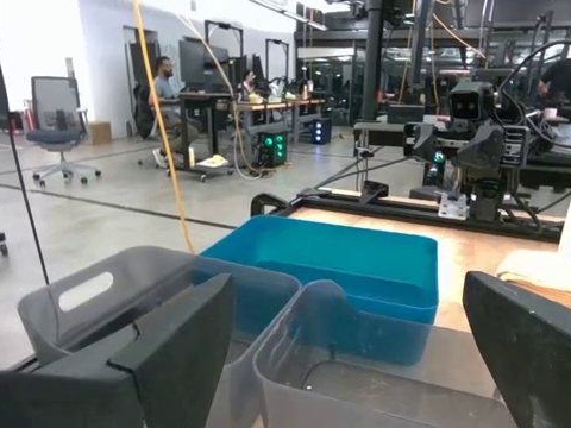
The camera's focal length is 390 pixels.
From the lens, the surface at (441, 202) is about 30 in away.
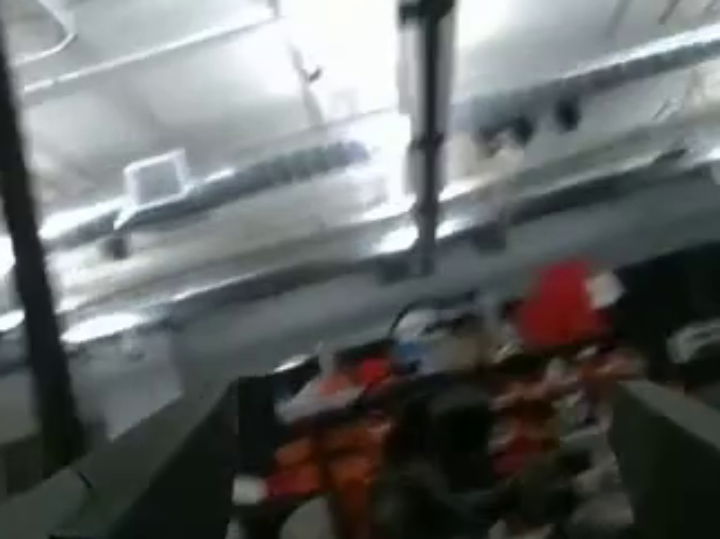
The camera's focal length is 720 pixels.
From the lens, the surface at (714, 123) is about 175 in away.
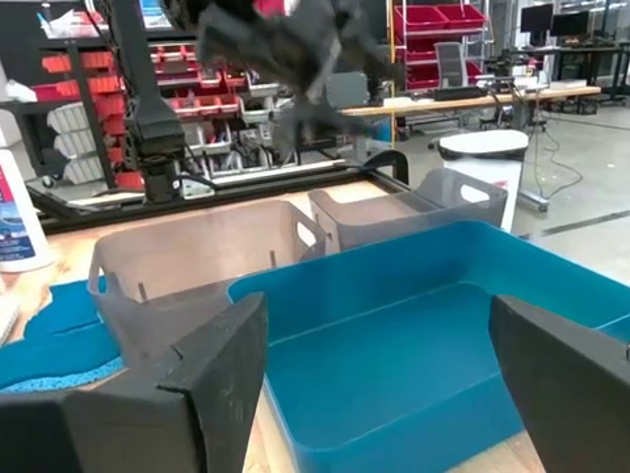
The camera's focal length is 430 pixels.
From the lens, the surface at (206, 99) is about 89 in away.
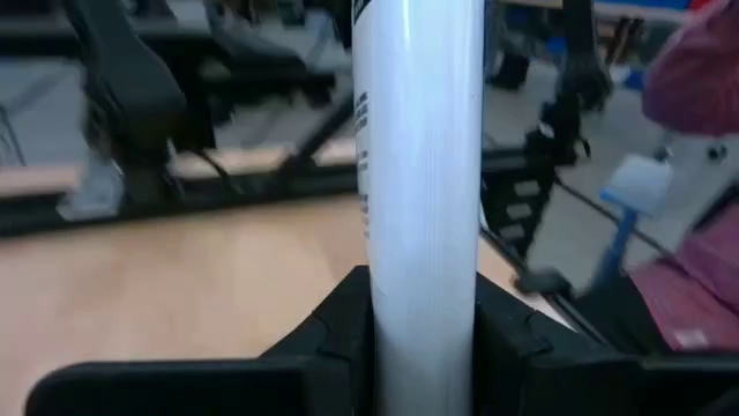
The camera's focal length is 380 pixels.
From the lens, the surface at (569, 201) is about 84 in away.
